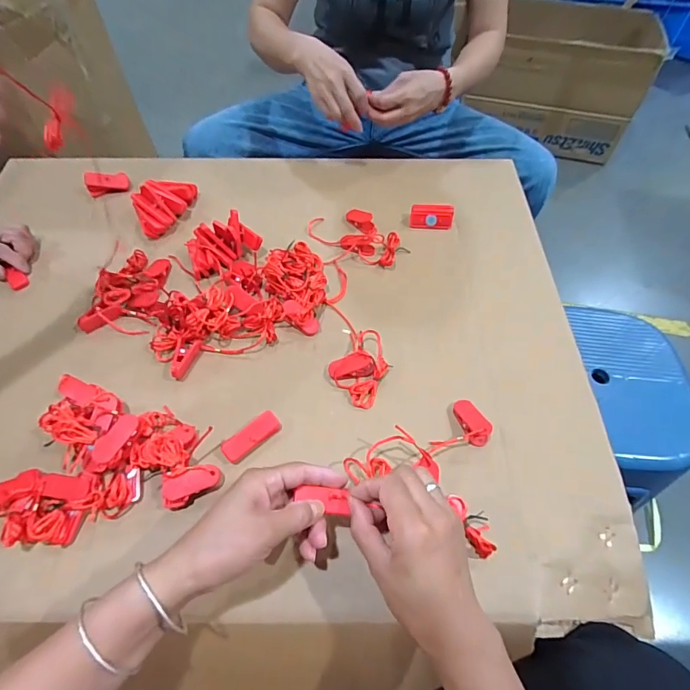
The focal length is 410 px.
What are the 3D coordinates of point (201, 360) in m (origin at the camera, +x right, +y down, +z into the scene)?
(-0.163, 0.017, 0.466)

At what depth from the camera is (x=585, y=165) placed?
4.628 ft

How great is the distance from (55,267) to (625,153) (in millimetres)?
1640

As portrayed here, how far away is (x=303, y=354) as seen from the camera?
0.485 metres

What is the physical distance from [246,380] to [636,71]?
4.958ft

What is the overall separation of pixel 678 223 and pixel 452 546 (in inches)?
57.18

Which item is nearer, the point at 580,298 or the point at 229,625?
the point at 229,625

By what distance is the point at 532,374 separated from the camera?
47.6cm

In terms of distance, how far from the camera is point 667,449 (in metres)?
0.535

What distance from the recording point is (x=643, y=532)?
30.05 inches

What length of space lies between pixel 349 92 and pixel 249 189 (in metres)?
0.207

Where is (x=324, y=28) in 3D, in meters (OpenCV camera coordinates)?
(-0.040, -0.618, 0.805)

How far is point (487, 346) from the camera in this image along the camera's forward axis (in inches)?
19.98

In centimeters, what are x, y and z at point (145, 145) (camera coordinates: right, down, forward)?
(-48.4, -48.4, 99.9)

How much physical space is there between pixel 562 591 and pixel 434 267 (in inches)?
14.98

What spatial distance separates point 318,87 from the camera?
0.593m

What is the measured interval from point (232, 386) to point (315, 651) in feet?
0.878

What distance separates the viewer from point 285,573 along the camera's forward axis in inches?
14.08

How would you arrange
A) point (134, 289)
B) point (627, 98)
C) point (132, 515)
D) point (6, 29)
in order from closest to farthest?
point (132, 515) → point (134, 289) → point (6, 29) → point (627, 98)

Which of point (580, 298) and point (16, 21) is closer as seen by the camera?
point (16, 21)

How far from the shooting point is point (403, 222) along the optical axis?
1.930 ft

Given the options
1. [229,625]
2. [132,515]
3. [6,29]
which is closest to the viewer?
[229,625]
